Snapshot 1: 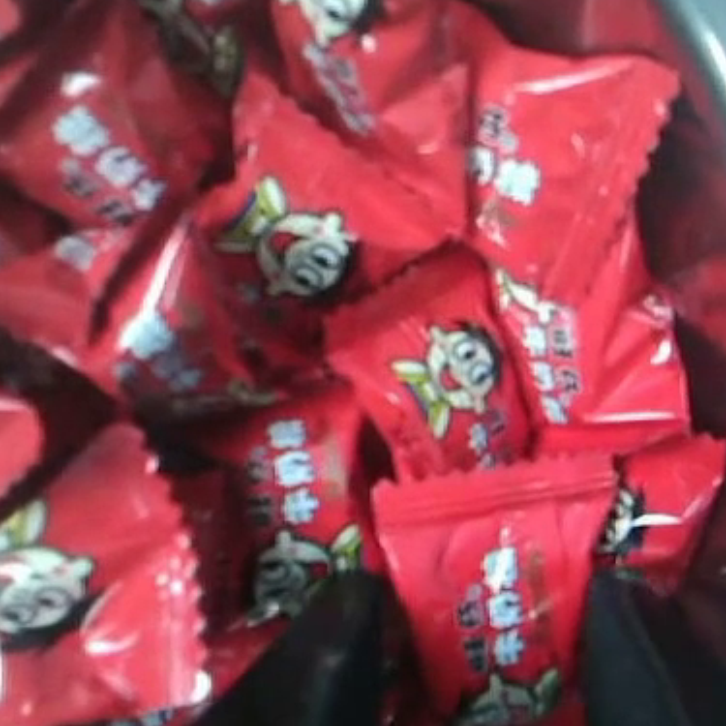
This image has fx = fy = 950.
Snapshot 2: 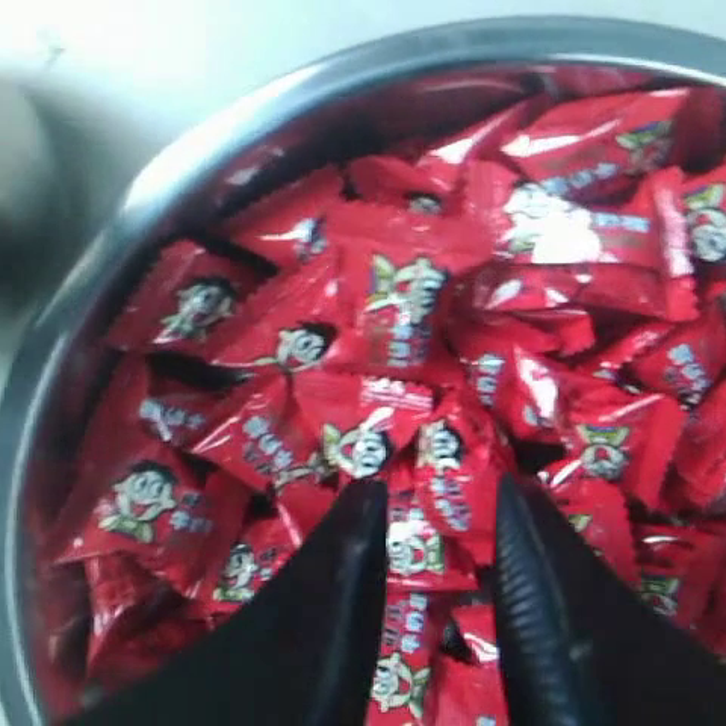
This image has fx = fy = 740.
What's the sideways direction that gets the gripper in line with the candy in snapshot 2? left
